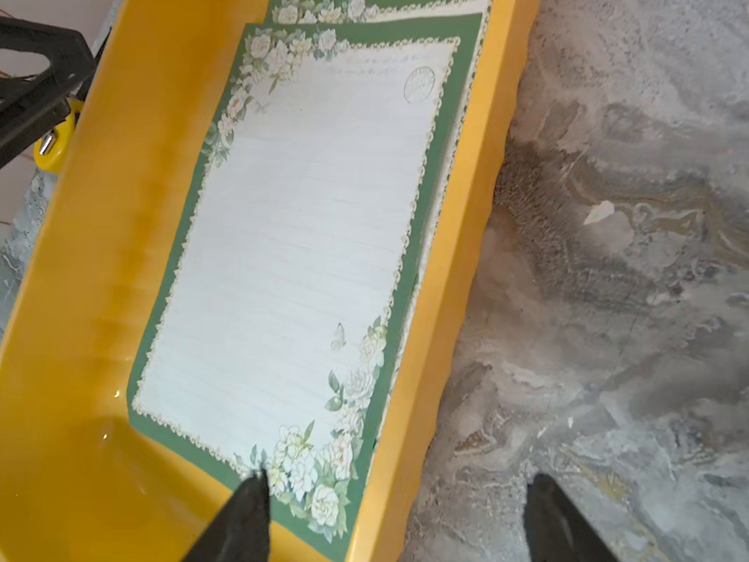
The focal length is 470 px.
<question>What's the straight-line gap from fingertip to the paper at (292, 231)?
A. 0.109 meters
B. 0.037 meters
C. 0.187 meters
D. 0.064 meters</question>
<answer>C</answer>
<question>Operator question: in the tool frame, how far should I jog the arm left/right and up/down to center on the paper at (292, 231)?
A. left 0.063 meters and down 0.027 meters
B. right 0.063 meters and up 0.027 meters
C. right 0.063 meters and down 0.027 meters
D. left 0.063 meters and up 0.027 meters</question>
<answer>A</answer>
